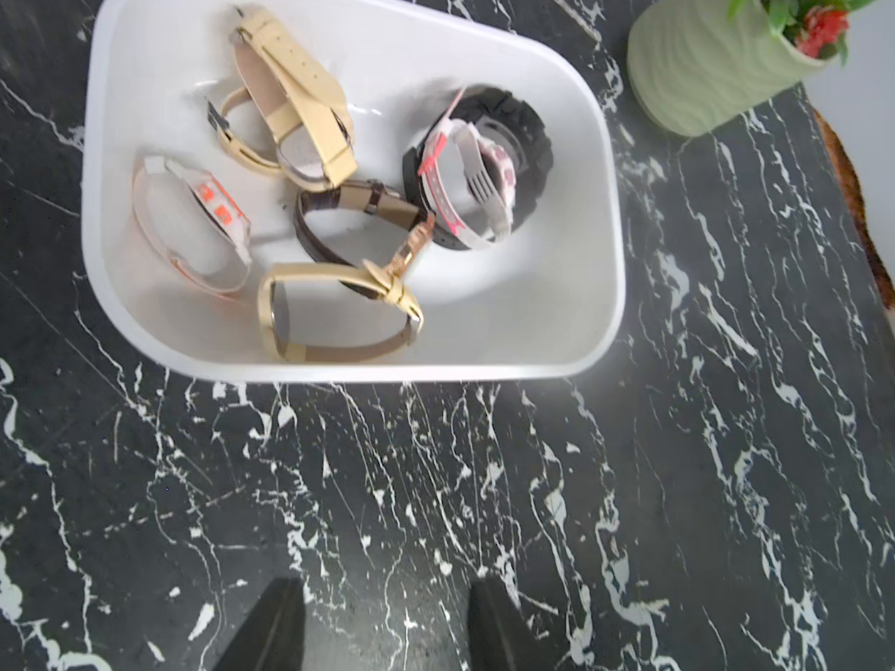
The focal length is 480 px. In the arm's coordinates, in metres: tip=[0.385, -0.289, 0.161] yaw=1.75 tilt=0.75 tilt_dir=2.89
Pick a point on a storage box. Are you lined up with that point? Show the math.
Storage box: at (571, 331)
Going straight down, the gripper lands at: (278, 506)
Gap right in the image ≈ 0.143 m
Gap up in the image ≈ 0.081 m
Image right, in the arm's axes = (cos(yaw), sin(yaw)) = (cos(1.75), sin(1.75)) = (-0.178, 0.984)
Image up, in the arm's axes = (-sin(yaw), cos(yaw)) = (-0.984, -0.178)
Move = gap right × image right + gap up × image up = 0.143 × (-0.178, 0.984) + 0.081 × (-0.984, -0.178) = (-0.105, 0.126) m
Goal = tip + move = (0.385, -0.289) + (-0.105, 0.126) = (0.280, -0.163) m
Distance to move = √((-0.105)² + 0.126²) = 0.164 m
Lined up (within 0.02 m)? 0.164 ≥ 0.02, so no
